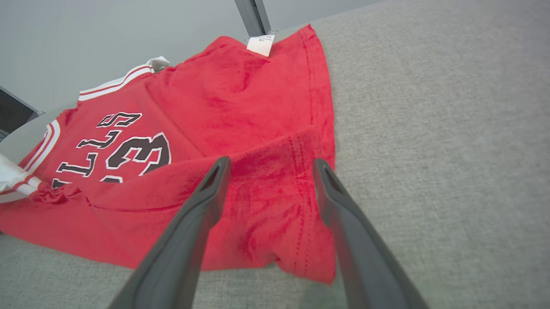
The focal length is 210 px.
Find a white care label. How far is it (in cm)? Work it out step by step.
Position in the image: (260, 43)
Edges: (249, 39), (271, 46)
Size in the image = √((271 - 249)² + (46 - 39)²) = 23 px
Real size ≈ 2.4 cm
Depth = focal length · real size / size in the image = 210 · 2.4 / 23 = 21.9 cm
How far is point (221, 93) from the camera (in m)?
0.199
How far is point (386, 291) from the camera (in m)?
0.053
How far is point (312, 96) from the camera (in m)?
0.165
